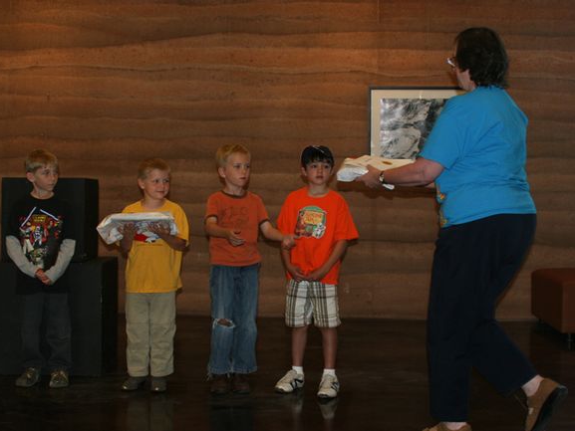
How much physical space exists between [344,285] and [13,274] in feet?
10.1

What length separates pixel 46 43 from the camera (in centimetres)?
695

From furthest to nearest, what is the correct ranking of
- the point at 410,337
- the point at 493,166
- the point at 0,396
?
the point at 410,337 → the point at 0,396 → the point at 493,166

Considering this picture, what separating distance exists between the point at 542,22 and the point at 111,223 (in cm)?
435

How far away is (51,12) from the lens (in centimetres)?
693

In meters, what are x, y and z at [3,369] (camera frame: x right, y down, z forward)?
(-1.71, 0.93, 4.65)

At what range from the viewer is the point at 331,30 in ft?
22.1

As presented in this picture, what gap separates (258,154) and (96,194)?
223 cm

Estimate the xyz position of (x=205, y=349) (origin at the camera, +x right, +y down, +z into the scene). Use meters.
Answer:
(-0.57, 0.95, 5.44)

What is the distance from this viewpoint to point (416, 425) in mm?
3776

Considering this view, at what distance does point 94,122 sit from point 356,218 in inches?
98.3

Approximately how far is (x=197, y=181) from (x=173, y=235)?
2.71m

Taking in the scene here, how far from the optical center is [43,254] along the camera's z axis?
4406mm

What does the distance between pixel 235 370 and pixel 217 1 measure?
370cm

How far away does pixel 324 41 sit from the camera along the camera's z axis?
6745 mm

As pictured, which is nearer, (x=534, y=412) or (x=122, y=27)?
(x=534, y=412)

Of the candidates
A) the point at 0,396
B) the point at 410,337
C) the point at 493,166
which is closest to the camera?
the point at 493,166

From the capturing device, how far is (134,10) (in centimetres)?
689

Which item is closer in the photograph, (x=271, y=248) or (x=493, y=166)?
(x=493, y=166)

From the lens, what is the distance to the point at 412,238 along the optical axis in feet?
22.3

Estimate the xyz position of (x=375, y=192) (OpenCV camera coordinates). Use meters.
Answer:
(0.77, -0.20, 6.80)

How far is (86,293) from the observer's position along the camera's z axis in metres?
4.59

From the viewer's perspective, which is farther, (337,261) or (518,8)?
(518,8)
